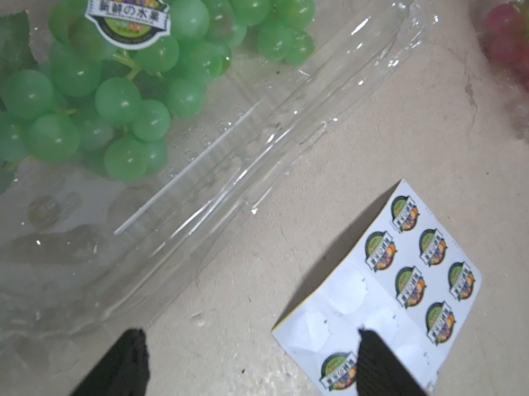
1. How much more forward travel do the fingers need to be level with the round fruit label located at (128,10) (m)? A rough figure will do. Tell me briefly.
Approx. 0.05 metres.
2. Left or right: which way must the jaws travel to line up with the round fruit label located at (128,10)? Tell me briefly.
Left, as far as I can tell.
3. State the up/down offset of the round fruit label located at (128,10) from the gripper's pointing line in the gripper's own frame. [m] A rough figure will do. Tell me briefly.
Jog 0.07 metres up.
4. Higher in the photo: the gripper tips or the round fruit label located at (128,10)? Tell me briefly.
The round fruit label located at (128,10) is higher in the photo.
